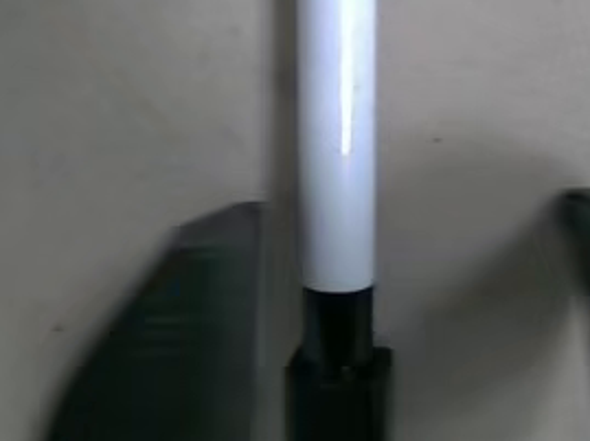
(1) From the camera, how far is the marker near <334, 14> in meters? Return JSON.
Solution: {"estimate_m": 0.096}
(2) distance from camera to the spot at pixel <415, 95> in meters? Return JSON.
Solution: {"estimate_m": 0.105}
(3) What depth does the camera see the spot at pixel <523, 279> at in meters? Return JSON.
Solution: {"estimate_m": 0.110}
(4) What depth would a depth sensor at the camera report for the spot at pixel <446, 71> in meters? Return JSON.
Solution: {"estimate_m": 0.103}
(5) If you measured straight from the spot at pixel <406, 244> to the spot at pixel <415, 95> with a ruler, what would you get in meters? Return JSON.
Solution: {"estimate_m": 0.019}
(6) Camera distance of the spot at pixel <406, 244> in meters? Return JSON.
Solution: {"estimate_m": 0.111}
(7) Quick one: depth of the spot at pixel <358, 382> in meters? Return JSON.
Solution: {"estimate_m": 0.107}
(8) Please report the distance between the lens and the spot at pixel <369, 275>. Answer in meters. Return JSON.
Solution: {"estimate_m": 0.106}
